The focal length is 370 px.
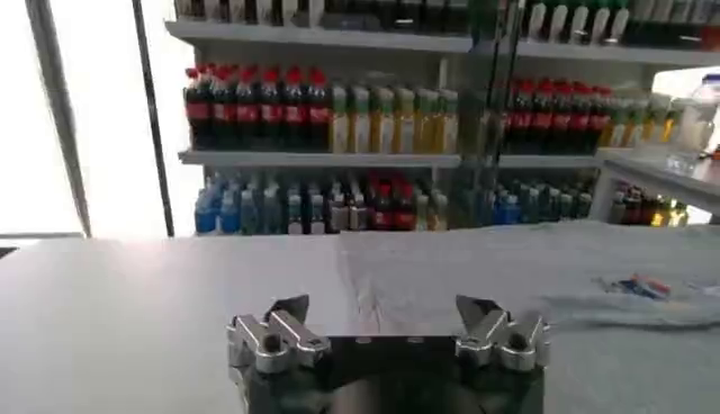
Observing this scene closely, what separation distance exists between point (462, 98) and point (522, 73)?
45.7 cm

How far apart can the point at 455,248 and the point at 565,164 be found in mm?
1050

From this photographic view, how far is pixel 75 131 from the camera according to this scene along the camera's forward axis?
1.633 metres

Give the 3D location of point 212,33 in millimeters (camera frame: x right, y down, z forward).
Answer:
(-414, -496, 1025)

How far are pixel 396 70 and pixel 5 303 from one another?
1387 mm

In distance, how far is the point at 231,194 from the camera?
1209 millimetres

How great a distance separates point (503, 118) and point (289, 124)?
0.636 m

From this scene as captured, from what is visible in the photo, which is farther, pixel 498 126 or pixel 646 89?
pixel 646 89

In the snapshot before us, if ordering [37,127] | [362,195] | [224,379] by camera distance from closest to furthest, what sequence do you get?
[224,379], [362,195], [37,127]

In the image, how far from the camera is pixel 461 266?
1.316 ft

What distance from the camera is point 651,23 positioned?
1.213 metres

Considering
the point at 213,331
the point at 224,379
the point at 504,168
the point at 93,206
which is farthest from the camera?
the point at 93,206

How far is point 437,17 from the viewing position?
1138 mm

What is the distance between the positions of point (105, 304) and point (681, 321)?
501mm

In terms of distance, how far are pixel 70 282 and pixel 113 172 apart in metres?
1.677

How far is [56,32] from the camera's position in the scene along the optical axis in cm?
150.6

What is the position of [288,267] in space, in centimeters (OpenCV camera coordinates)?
(-7.5, 5.7, 38.5)

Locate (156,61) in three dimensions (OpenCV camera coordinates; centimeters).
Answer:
(-87.5, -64.4, 157.9)

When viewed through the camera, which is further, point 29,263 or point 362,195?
point 362,195

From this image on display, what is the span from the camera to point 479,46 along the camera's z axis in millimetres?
1098

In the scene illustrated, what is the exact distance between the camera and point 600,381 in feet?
0.848

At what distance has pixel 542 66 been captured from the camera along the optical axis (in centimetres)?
149.2

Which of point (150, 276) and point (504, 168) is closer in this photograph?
point (150, 276)
